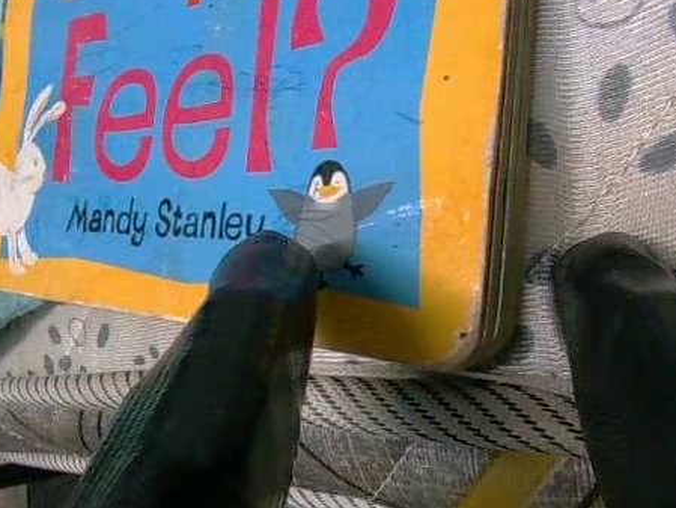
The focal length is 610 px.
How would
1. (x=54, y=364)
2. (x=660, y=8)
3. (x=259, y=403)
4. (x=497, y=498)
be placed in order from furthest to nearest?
1. (x=54, y=364)
2. (x=497, y=498)
3. (x=660, y=8)
4. (x=259, y=403)

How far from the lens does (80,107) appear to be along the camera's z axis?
6.28 inches

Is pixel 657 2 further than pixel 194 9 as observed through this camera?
No

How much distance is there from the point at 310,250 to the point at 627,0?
0.214 feet

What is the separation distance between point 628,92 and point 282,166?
0.06 meters

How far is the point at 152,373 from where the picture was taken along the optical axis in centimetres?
7.0

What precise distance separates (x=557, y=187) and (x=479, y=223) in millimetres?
17

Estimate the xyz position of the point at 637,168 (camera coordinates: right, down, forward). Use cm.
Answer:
(4.6, -1.3, 9.0)

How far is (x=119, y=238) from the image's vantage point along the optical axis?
0.15m

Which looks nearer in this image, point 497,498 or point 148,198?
point 497,498

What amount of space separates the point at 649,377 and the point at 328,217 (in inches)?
2.28

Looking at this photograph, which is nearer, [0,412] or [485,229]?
[485,229]

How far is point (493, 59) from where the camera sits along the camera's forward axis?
0.09 metres

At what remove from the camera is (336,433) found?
0.13m

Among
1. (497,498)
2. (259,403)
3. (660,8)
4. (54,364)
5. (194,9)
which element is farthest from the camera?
(54,364)

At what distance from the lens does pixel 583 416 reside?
0.09m

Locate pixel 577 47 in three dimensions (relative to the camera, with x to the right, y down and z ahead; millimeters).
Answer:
(38, -33, 95)

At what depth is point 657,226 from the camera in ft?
0.29

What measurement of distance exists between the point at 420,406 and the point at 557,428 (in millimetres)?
25

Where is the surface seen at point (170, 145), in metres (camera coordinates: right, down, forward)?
(-0.036, -0.024, 0.136)

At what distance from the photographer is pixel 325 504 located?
5.36 inches

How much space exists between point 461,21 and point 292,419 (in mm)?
64

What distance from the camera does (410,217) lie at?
9.6cm
